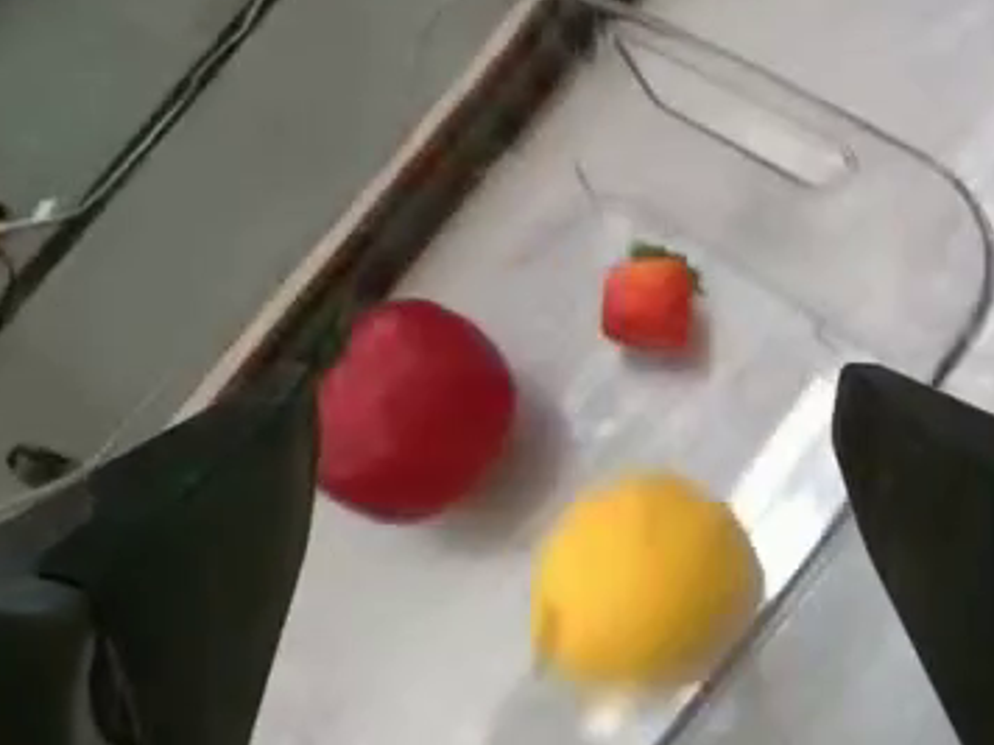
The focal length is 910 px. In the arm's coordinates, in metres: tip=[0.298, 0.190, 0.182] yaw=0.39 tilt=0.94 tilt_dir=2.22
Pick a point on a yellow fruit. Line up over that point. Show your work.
Yellow fruit: pixel (646, 576)
Going straight down, the gripper lands at: (744, 633)
Gap right in the image ≈ -0.023 m
Gap up in the image ≈ 0.013 m
Image right, in the arm's axes = (cos(yaw), sin(yaw)) = (cos(0.39), sin(0.39)) = (0.925, 0.380)
Image up, in the arm's axes = (-sin(yaw), cos(yaw)) = (-0.380, 0.925)
Move = gap right × image right + gap up × image up = -0.023 × (0.925, 0.380) + 0.013 × (-0.380, 0.925) = (-0.026, 0.003) m
Goal = tip + move = (0.298, 0.190) + (-0.026, 0.003) = (0.272, 0.193) m
Distance to move = √((-0.026)² + 0.003²) = 0.026 m
Lined up already (within 0.02 m)? 0.026 ≥ 0.02, so no
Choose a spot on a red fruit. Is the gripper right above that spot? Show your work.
Red fruit: pixel (417, 405)
Going straight down, the gripper lands at: (744, 633)
Gap right in the image ≈ -0.089 m
Gap up in the image ≈ 0.068 m
Image right, in the arm's axes = (cos(yaw), sin(yaw)) = (cos(0.39), sin(0.39)) = (0.925, 0.380)
Image up, in the arm's axes = (-sin(yaw), cos(yaw)) = (-0.380, 0.925)
Move = gap right × image right + gap up × image up = -0.089 × (0.925, 0.380) + 0.068 × (-0.380, 0.925) = (-0.108, 0.029) m
Goal = tip + move = (0.298, 0.190) + (-0.108, 0.029) = (0.190, 0.219) m
Distance to move = √((-0.108)² + 0.029²) = 0.112 m
Lined up (within 0.02 m)? 0.112 ≥ 0.02, so no
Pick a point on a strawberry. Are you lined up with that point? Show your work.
Strawberry: pixel (646, 297)
Going straight down, the gripper lands at: (744, 633)
Gap right in the image ≈ -0.017 m
Gap up in the image ≈ 0.106 m
Image right, in the arm's axes = (cos(yaw), sin(yaw)) = (cos(0.39), sin(0.39)) = (0.925, 0.380)
Image up, in the arm's axes = (-sin(yaw), cos(yaw)) = (-0.380, 0.925)
Move = gap right × image right + gap up × image up = -0.017 × (0.925, 0.380) + 0.106 × (-0.380, 0.925) = (-0.056, 0.092) m
Goal = tip + move = (0.298, 0.190) + (-0.056, 0.092) = (0.242, 0.282) m
Distance to move = √((-0.056)² + 0.092²) = 0.108 m
Lined up (within 0.02 m)? 0.108 ≥ 0.02, so no
